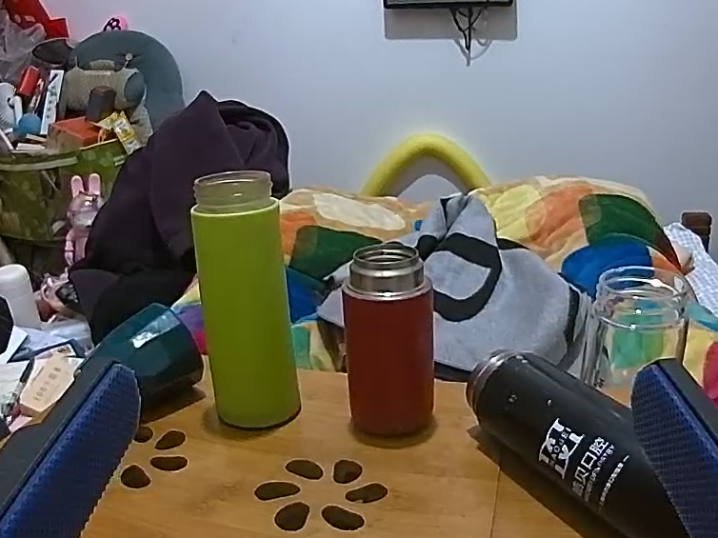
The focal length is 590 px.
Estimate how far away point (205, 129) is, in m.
1.130
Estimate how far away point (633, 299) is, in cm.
34.1
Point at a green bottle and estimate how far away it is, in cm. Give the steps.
Location: (244, 300)
Edge pixels: (201, 306), (286, 296)
Size in the image = √((286 - 201)² + (306 - 296)²) = 86 px
Physical size ≈ 6.0 cm
Depth = focal length · physical size / size in the image = 590 · 6.0 / 86 = 41.2 cm
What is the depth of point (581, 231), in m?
0.965
